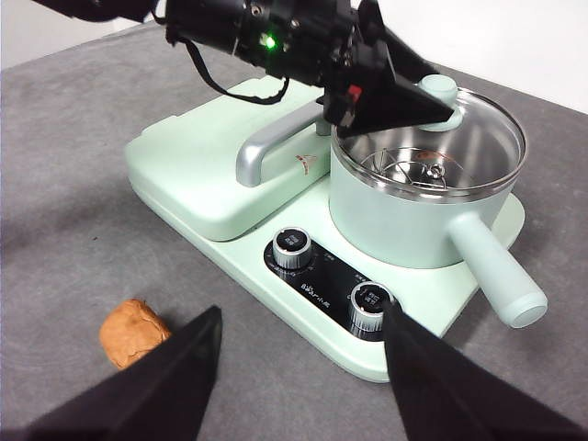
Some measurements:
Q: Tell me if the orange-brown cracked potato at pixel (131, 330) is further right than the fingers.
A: No.
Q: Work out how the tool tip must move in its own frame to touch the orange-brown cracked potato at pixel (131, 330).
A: Left by 13.3 centimetres, down by 12.7 centimetres and forward by 16.9 centimetres.
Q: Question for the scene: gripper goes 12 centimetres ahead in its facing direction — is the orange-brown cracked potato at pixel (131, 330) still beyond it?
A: Yes.
